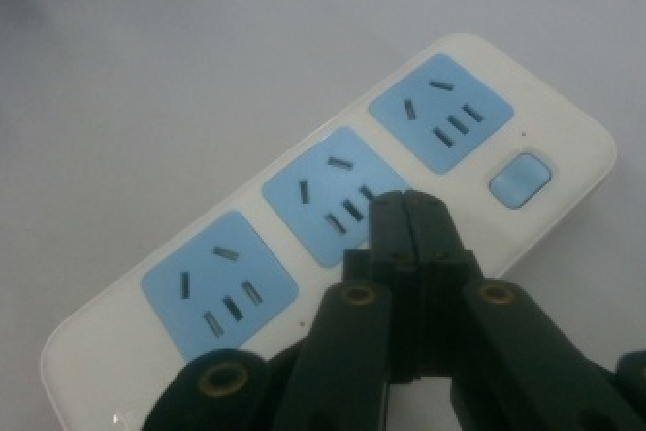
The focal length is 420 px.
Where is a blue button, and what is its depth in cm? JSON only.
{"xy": [524, 175], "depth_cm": 12.2}
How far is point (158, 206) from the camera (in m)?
0.161
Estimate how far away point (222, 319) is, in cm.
11.1
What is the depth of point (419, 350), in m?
0.080
